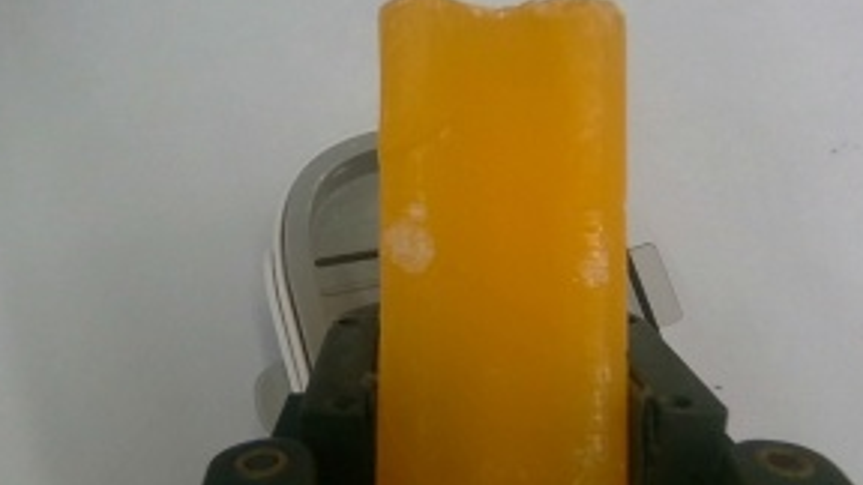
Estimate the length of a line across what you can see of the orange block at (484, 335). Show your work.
True size ≈ 2.8 cm
Endpoints: (382, 335), (624, 335)
Size in pixels = 624 - 382 = 242 px
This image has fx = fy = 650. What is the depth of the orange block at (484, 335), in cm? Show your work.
Depth = focal length · true size / size in pixels = 650 · 2.8 / 242 = 7.5 cm
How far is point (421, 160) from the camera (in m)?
0.08
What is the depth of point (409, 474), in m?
0.07
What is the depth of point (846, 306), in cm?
21.8
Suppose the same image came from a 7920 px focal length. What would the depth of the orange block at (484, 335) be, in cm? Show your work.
Depth = focal length · true size / size in pixels = 7920 · 2.8 / 242 = 91.6 cm
